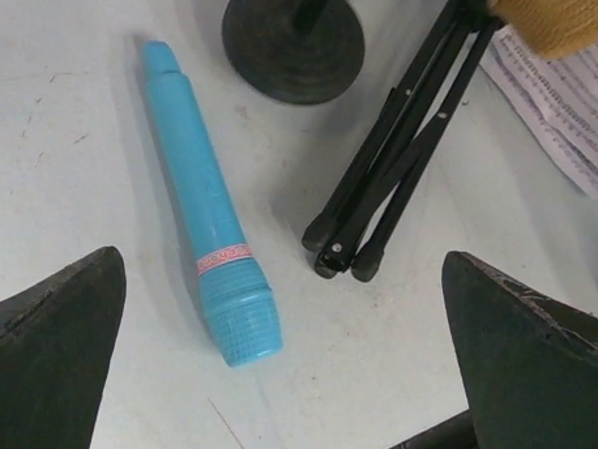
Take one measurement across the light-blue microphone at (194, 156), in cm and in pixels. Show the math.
Actual size ≈ 22.9 cm
Endpoints: (162, 42), (253, 360)
Size in the image = √((253 - 162)² + (360 - 42)²) = 331 px
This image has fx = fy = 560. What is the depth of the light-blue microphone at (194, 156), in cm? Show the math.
Distance from the camera = focal length · actual size / size in the image = 560 · 22.9 / 331 = 38.7 cm
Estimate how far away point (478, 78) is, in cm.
56.9
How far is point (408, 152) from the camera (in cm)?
42.9
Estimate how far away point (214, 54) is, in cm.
44.6
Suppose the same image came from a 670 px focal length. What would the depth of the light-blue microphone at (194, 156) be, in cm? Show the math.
Distance from the camera = focal length · actual size / size in the image = 670 · 22.9 / 331 = 46.4 cm
